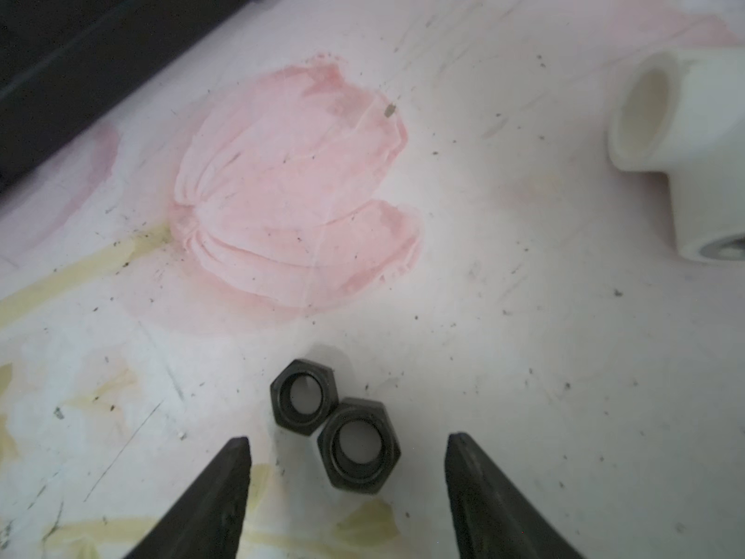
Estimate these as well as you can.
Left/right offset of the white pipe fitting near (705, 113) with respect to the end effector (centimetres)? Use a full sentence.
For the fingers to line up with the white pipe fitting near (705, 113), the hand should shift 11.1 centimetres to the right.
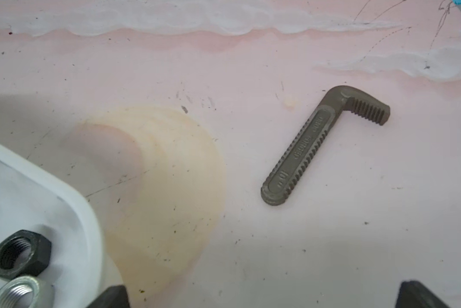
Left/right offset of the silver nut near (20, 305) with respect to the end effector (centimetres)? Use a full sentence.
For the fingers to line up with the silver nut near (20, 305), the hand should shift 12.8 centimetres to the left.
